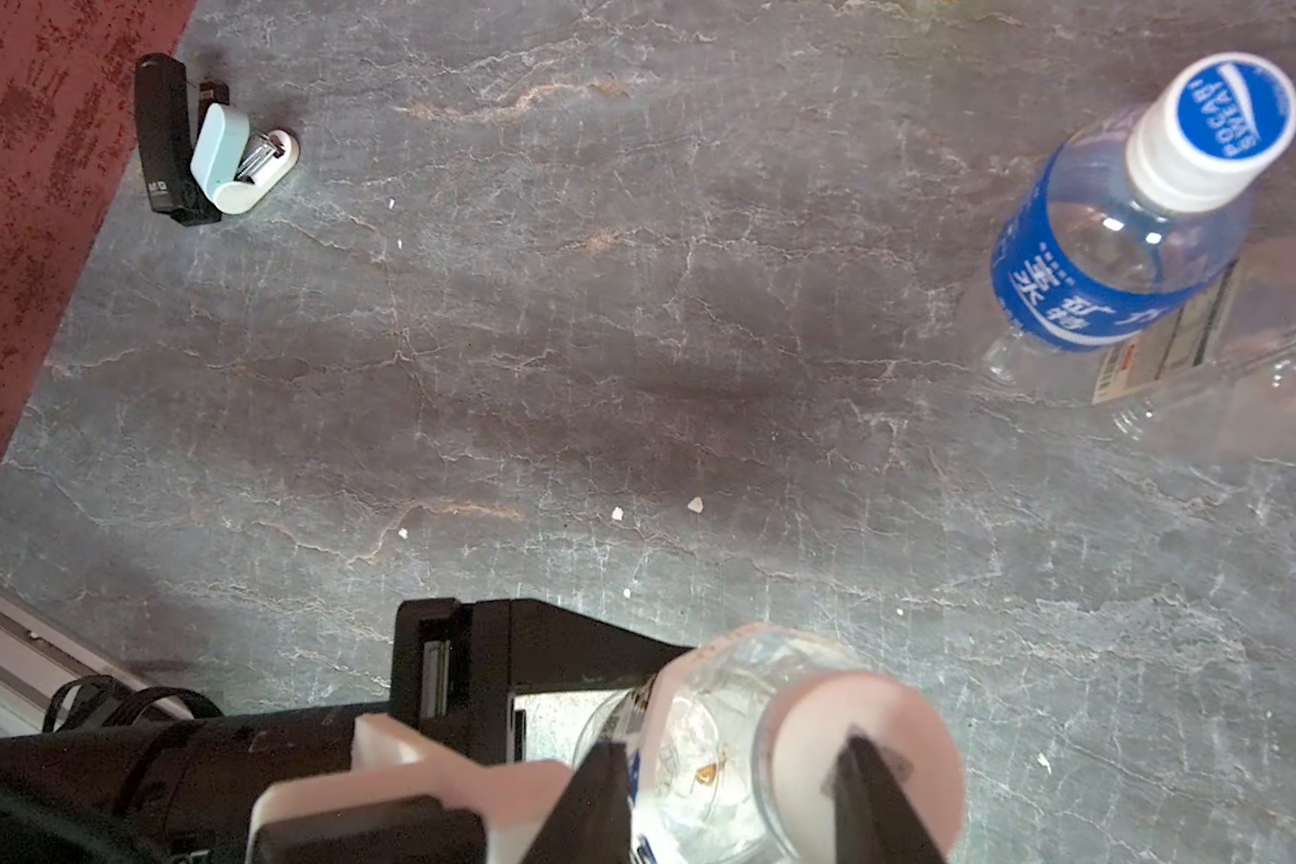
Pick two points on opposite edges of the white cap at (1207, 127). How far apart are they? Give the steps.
Actual span ≈ 2.9 cm
Opposite edges: (1168, 88), (1255, 176)
Apparent span = √((1255 - 1168)² + (176 - 88)²) = 124 px
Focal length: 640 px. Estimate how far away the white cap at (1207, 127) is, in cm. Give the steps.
Depth = focal length × actual span / apparent span = 640 × 2.9 / 124 = 15.0 cm
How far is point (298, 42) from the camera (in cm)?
47.7
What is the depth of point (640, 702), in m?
0.163
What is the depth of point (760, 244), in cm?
39.2
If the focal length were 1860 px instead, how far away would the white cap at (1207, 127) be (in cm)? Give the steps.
Depth = focal length × actual span / apparent span = 1860 × 2.9 / 124 = 43.5 cm
